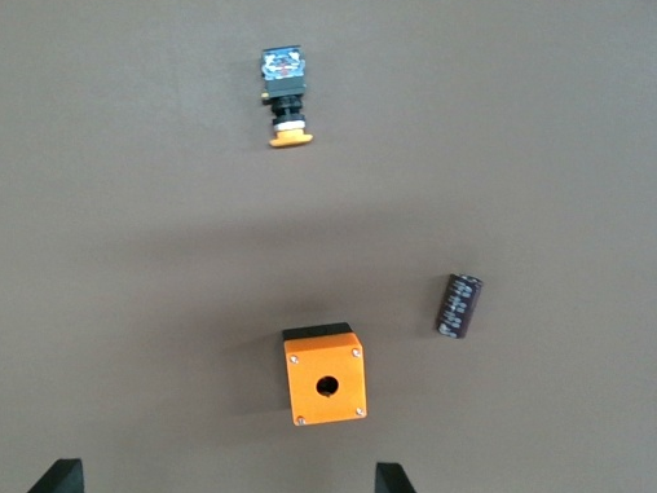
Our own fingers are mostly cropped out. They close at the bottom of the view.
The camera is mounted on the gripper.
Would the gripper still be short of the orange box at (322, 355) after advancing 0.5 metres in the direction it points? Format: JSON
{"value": false}

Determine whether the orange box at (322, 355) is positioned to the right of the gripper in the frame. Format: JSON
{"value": true}

